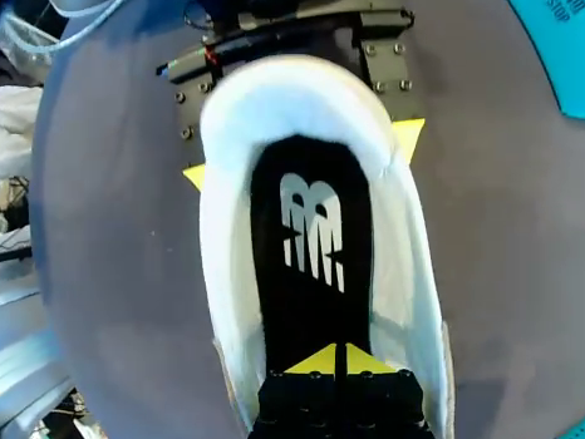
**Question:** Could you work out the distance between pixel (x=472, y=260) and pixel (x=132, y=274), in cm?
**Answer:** 26.7 centimetres.

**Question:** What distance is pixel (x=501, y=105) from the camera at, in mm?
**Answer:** 143 millimetres.

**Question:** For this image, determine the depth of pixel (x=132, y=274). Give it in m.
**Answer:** 0.195 metres.

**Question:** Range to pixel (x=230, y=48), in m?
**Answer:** 0.115 metres.

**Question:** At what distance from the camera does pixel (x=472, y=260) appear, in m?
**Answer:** 0.149 metres.

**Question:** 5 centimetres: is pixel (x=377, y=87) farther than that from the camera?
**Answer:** Yes.

